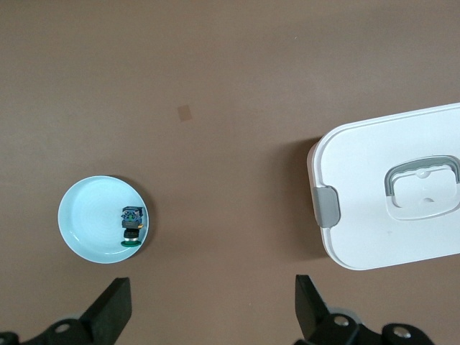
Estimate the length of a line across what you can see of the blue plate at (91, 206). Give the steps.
Actual size ≈ 18.2 cm
Edge pixels: (103, 176), (103, 263)
Size in the image = 263 - 176 = 87 px
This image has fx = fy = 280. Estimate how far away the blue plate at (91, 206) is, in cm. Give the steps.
Distance from the camera = focal length * actual size / size in the image = 280 * 18.2 / 87 = 58.6 cm
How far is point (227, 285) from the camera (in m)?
0.605
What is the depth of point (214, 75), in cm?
55.2
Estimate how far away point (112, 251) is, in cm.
58.4
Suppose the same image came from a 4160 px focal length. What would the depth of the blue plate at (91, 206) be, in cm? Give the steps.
Distance from the camera = focal length * actual size / size in the image = 4160 * 18.2 / 87 = 870.3 cm
